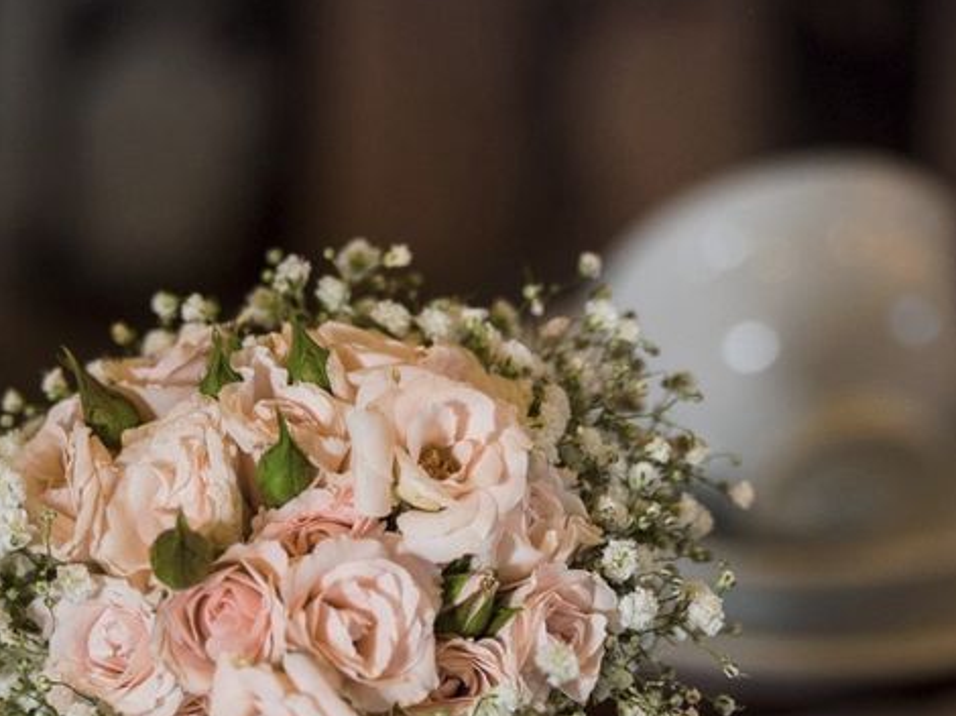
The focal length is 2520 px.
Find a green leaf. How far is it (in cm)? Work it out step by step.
Pixel: (100, 403)
Edge pixels: (62, 348), (121, 446)
Span in the image = sqrt((121 - 62)^2 + (446 - 348)^2) = 114 px
Actual span: about 2.2 cm
Distance from the camera = focal length * actual span / span in the image = 2520 * 2.2 / 114 = 48.6 cm
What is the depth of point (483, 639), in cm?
47.6
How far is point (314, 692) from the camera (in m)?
0.454
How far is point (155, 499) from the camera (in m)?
0.473
